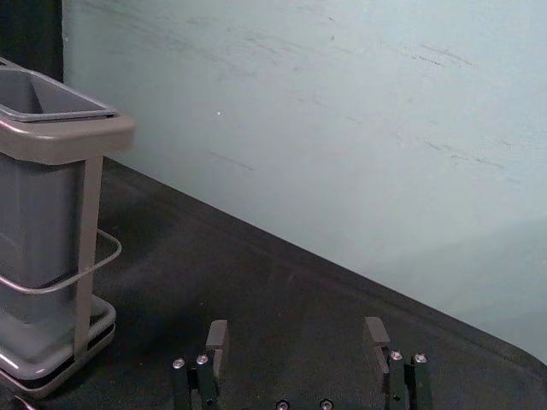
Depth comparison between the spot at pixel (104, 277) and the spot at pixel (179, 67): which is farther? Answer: spot at pixel (179, 67)
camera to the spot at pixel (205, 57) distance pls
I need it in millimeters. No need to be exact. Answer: 684
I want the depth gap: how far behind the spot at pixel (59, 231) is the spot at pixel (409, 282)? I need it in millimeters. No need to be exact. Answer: 554
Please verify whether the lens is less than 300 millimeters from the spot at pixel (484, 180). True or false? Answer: false
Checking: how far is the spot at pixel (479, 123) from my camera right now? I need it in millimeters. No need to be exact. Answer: 574
